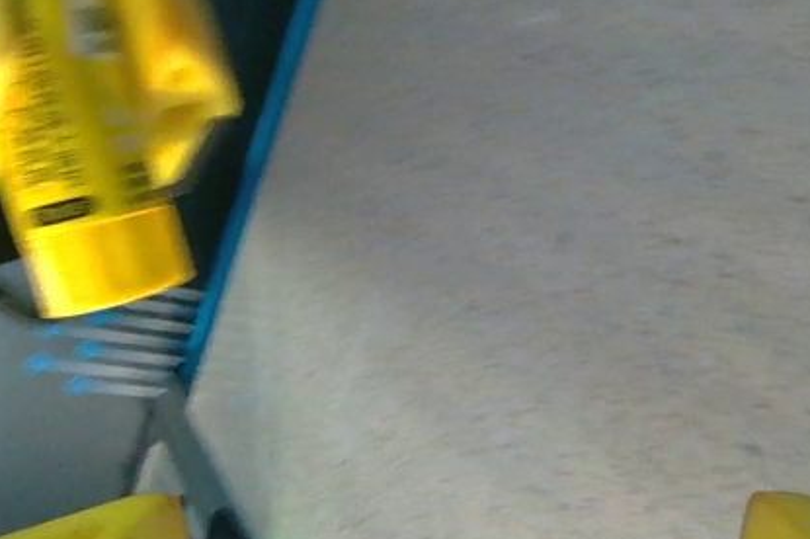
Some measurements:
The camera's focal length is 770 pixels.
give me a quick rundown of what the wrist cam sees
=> A blurry view of a pale speckled surface fills most of the frame, with a yellow tube or bottle with dark printing at the upper left. Near it are a dark area with a blue edge, some thin pale prongs with blue tips, and a grey handle-like bar. Yellow gripper tips show at the bottom corners.
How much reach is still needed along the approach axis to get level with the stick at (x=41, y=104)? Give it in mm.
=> 54 mm
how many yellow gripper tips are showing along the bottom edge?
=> Two, one in each bottom corner.
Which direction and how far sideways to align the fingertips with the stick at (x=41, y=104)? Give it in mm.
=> Left by 69 mm
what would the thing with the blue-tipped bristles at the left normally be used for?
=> It looks like a brush, so probably brushing hair.
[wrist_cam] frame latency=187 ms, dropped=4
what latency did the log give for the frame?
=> The log gives a frame latency of 187 ms.
